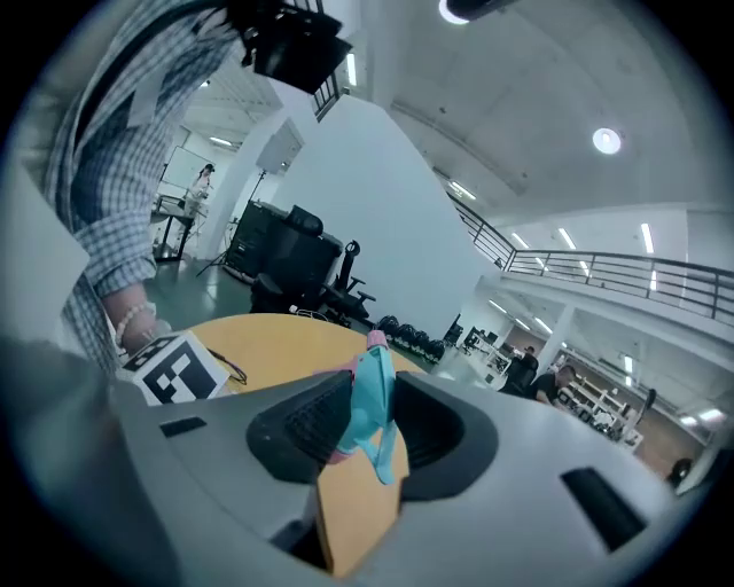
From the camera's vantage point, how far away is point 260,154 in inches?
57.82

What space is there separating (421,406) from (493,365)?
5720 mm

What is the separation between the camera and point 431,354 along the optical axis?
2722 mm

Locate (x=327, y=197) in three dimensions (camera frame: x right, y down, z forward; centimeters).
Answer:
(-63.1, -135.7, 232.7)

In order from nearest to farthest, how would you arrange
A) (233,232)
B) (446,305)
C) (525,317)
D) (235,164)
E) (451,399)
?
1. (451,399)
2. (235,164)
3. (233,232)
4. (446,305)
5. (525,317)

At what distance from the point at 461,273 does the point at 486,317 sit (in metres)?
2.779

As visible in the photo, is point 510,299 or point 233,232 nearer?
point 233,232

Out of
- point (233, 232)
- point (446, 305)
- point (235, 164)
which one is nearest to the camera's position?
point (235, 164)

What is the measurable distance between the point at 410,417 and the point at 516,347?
239.59 inches

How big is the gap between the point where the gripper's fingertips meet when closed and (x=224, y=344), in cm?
38.6

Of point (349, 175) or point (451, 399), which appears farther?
point (349, 175)

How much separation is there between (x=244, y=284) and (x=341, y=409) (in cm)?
249.3

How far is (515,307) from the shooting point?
4181 mm

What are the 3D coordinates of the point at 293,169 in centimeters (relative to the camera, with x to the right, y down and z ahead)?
(-118.0, -184.6, 219.3)

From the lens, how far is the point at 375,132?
2.214 m

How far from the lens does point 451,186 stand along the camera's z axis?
3905 millimetres

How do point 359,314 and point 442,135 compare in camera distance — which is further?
point 442,135

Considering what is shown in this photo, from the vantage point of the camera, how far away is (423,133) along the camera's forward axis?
301.1 cm

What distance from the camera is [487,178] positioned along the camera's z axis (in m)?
3.257

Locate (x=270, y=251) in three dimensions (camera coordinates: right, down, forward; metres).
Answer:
(-0.871, -0.333, 1.360)

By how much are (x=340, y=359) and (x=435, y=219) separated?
2.724 m

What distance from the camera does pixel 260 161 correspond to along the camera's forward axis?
152.4cm

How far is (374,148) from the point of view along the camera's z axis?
7.432ft

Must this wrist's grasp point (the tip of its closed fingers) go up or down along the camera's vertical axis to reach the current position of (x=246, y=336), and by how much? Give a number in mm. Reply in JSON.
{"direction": "down", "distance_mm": 65}

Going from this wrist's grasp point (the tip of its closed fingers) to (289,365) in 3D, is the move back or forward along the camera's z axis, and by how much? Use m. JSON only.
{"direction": "forward", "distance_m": 0.277}

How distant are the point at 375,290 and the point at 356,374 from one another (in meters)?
2.542

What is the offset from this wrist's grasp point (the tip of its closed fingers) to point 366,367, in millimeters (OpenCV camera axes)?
(5, -4, -4)
